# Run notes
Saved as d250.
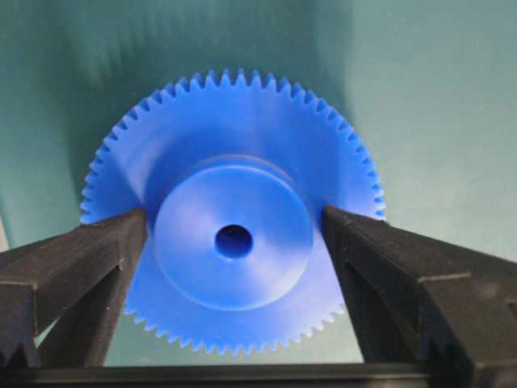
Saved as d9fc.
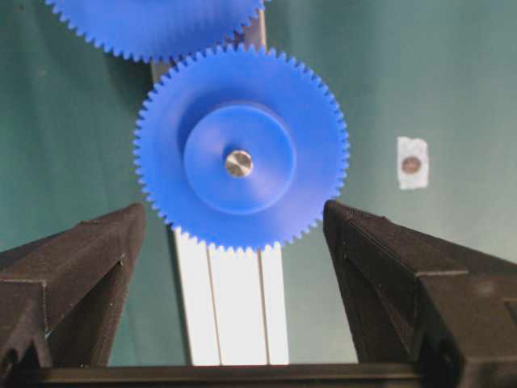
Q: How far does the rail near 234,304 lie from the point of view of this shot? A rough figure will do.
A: Approximately 326mm.
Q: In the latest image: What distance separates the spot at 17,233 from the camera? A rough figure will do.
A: 339mm or so.
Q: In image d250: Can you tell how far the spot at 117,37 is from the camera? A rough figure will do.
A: About 169mm from the camera.
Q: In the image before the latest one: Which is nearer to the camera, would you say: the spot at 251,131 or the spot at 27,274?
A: Should be the spot at 27,274.
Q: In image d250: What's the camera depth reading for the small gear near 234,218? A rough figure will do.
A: About 162mm from the camera.
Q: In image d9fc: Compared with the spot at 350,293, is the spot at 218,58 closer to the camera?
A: no
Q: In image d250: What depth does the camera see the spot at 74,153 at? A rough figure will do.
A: 182mm or so.
